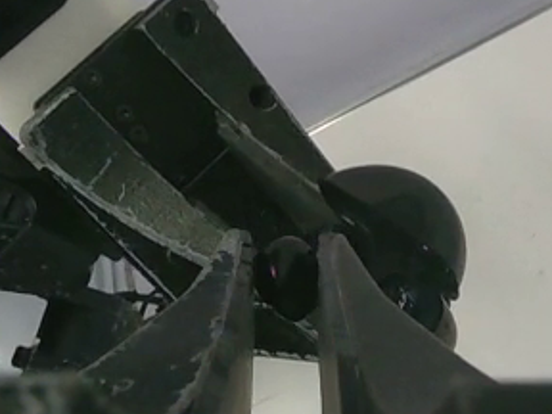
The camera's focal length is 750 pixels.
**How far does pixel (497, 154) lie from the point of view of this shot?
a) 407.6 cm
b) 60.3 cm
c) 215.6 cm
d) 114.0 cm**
b)

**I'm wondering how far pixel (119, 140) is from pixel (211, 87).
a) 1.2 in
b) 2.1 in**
a)

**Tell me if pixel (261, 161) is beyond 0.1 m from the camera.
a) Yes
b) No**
a)

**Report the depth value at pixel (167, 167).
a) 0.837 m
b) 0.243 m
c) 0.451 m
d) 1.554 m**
b)

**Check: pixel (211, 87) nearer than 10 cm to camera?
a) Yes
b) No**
b)

